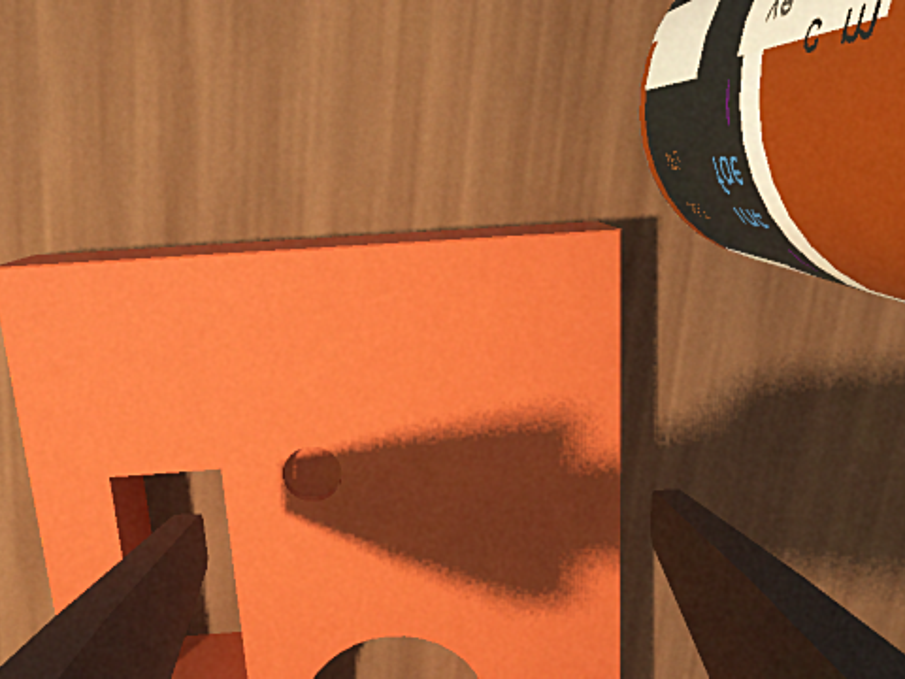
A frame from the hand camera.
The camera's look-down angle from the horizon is 76°.
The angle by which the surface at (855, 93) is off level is 90°.
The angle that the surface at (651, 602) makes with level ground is 0°.
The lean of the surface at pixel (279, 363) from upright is 90°.
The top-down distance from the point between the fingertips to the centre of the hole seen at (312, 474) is 2.5 centimeters.
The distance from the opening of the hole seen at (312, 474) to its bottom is 0.3 centimeters.
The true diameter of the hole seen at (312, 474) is 1.3 centimeters.
